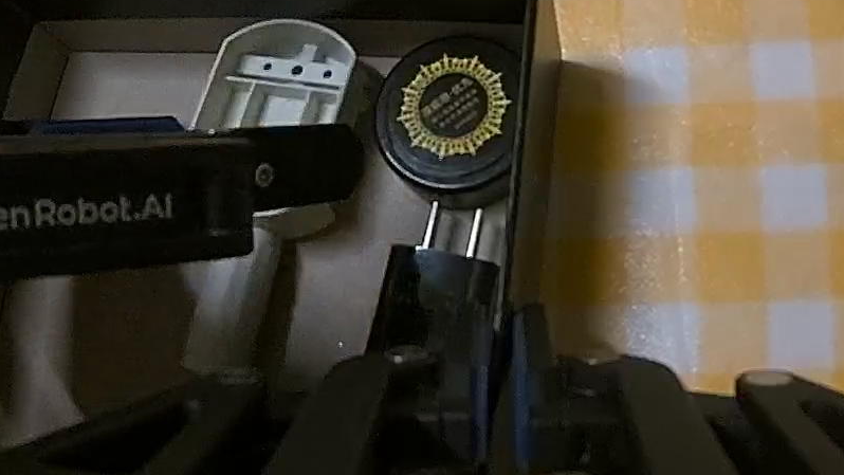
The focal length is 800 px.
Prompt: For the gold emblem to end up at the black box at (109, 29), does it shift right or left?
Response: left

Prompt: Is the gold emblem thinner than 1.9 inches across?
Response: yes

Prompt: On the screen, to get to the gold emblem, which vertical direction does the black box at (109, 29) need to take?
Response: down

